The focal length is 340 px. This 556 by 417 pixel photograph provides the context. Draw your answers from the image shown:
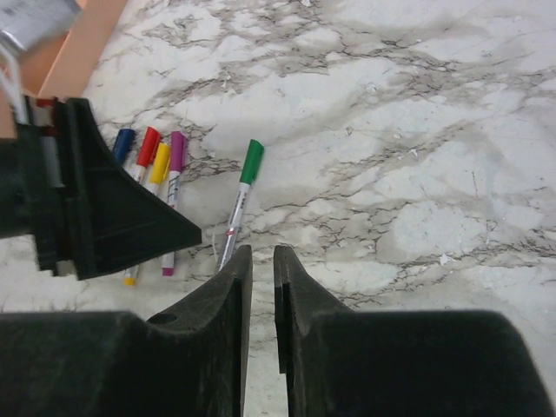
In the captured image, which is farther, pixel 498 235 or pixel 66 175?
pixel 498 235

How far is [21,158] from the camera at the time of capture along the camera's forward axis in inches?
6.57

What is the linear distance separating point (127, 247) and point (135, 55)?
10.77 inches

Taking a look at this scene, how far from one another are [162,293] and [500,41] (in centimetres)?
36.9

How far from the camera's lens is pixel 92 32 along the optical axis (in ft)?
1.26

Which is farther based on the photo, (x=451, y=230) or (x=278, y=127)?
(x=278, y=127)

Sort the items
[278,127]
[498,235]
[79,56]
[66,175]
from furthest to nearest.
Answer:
[79,56] → [278,127] → [498,235] → [66,175]

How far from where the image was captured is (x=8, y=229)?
0.591ft

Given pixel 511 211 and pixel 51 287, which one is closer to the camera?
pixel 511 211

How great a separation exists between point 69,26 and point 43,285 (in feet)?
0.91

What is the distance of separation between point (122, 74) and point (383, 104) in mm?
290

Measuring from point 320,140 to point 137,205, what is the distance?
16.8 centimetres

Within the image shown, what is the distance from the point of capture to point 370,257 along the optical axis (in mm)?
275

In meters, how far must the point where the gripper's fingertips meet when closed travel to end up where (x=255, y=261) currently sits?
0.15

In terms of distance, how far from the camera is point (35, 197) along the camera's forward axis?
0.17 metres

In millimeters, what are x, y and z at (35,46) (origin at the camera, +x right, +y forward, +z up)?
(-125, 172, 83)

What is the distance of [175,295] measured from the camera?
31.1 centimetres

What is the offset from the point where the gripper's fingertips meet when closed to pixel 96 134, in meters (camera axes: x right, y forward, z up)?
(-0.094, 0.038, 0.060)

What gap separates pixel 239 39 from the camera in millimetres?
356

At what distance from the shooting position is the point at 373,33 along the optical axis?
0.32 meters

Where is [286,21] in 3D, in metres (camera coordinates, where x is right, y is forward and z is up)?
(0.007, 0.346, 0.192)

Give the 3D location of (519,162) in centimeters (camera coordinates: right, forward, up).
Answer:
(18.6, 26.2, 3.7)

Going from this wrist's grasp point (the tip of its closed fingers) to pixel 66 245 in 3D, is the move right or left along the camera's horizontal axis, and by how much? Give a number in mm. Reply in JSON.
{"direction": "left", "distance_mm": 111}

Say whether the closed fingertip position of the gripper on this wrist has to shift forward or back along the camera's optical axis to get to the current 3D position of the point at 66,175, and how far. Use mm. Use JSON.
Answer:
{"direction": "forward", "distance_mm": 34}

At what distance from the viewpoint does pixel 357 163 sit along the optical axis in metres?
0.29

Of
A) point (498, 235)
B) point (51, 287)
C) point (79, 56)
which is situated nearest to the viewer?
point (498, 235)

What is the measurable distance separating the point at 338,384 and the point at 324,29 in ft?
1.18
